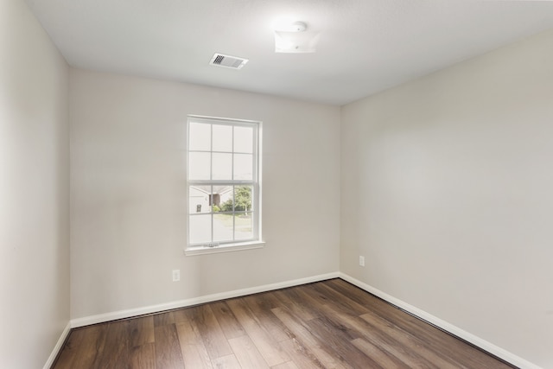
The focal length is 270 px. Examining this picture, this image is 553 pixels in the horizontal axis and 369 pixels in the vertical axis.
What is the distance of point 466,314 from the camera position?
92.6 inches

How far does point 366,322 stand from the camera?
2.65 meters

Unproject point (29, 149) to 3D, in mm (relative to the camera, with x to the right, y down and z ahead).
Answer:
(-1526, -219, 1678)

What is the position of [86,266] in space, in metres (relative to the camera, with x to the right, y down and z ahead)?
(-1.79, 0.77, 2.56)

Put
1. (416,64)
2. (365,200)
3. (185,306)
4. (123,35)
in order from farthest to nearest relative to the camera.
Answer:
(365,200)
(185,306)
(416,64)
(123,35)

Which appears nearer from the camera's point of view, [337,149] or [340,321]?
[340,321]

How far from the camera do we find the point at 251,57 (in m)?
2.33

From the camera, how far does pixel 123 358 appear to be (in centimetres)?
209

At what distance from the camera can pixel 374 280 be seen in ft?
10.8

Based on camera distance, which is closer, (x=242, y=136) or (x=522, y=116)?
(x=522, y=116)

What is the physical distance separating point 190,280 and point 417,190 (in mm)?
2595

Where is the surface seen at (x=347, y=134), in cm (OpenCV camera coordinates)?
(99, -69, 375)

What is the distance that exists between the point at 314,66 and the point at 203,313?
8.81 feet

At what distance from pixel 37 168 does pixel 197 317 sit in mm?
1887

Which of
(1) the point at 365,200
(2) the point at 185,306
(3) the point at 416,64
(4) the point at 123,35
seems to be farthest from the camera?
(1) the point at 365,200

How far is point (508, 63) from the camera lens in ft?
6.82

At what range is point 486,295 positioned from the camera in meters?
2.22

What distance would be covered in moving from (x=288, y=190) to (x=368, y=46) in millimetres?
1907

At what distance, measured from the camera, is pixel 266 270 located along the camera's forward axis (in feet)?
11.1

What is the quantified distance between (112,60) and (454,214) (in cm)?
332

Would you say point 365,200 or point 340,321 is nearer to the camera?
point 340,321

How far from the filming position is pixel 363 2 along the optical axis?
5.26ft

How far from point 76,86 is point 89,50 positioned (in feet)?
1.68
